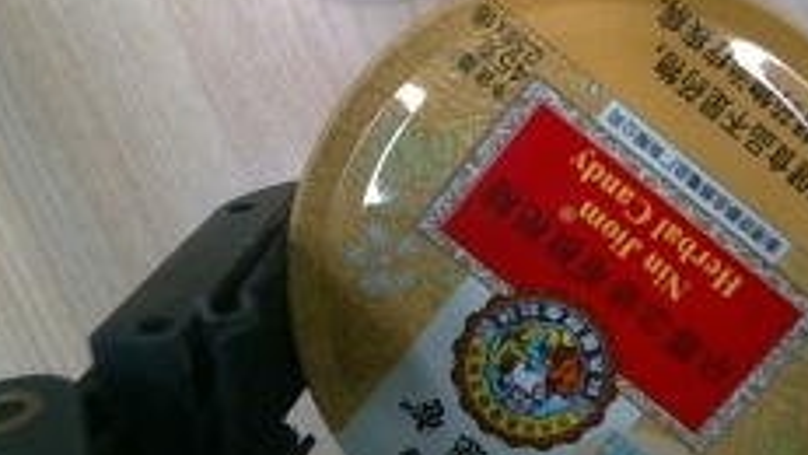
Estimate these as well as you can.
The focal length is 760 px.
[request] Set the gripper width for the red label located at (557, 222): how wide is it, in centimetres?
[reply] 1.3 cm.
